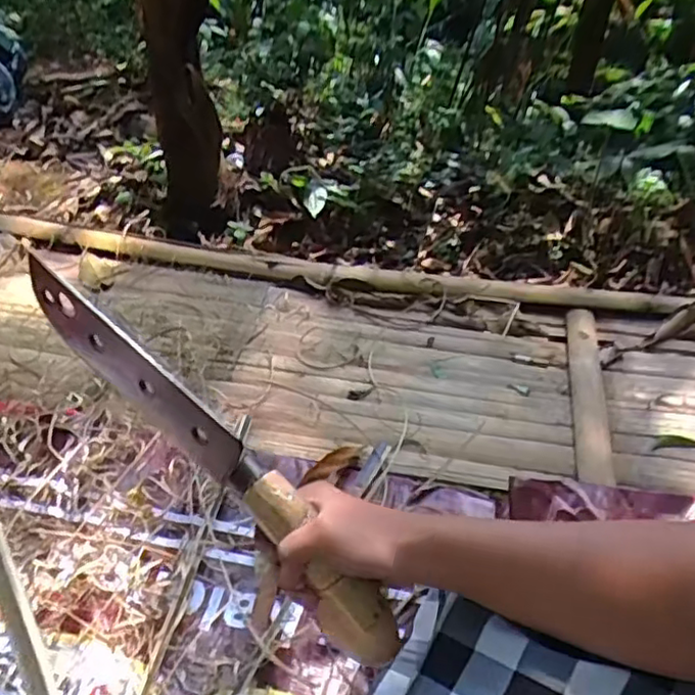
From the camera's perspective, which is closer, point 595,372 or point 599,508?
point 599,508

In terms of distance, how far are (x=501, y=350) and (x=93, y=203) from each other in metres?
1.413

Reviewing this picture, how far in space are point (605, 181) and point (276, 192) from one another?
1031mm

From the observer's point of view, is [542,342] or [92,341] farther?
[542,342]

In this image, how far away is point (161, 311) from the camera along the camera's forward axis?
927mm

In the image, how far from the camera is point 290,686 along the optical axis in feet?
1.911

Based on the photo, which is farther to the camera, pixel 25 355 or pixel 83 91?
pixel 83 91

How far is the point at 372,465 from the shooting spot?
745 mm

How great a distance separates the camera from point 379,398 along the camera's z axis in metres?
0.830

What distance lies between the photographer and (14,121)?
2370 mm

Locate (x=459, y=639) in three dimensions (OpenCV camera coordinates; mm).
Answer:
(74, 194, 446)

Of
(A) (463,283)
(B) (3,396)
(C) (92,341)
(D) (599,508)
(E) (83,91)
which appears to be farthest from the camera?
(E) (83,91)

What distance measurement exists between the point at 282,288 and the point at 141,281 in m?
0.208

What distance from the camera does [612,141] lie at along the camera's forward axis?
2152 millimetres

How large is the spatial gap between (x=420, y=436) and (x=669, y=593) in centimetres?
40.3

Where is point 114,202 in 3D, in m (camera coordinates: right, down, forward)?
(-0.632, -0.393, 1.824)

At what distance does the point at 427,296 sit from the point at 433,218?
1119mm

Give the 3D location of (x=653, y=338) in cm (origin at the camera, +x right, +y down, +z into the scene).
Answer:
(41.2, -1.2, 90.3)

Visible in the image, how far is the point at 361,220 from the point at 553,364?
111.5 centimetres

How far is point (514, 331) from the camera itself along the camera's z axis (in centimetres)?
92.6

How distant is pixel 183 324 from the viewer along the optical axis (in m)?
0.905

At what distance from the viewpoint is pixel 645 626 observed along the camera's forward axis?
0.402m

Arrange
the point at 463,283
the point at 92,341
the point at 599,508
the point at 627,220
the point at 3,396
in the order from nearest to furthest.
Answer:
the point at 92,341
the point at 599,508
the point at 3,396
the point at 463,283
the point at 627,220
